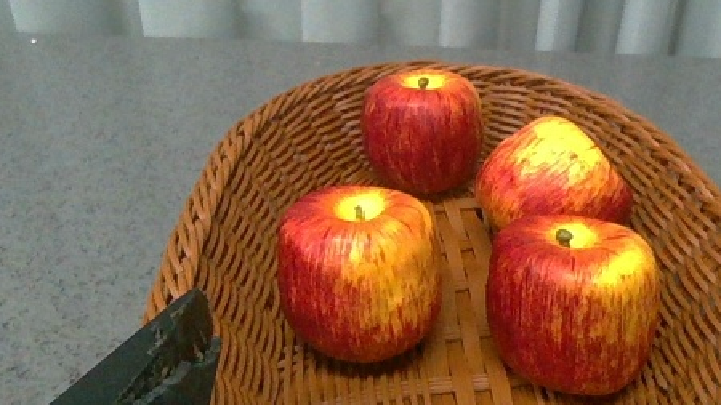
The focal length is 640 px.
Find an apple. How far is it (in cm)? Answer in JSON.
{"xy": [572, 292], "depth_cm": 22.7}
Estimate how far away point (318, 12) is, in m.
0.65
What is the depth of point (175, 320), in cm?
8.6
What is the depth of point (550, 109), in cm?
39.5
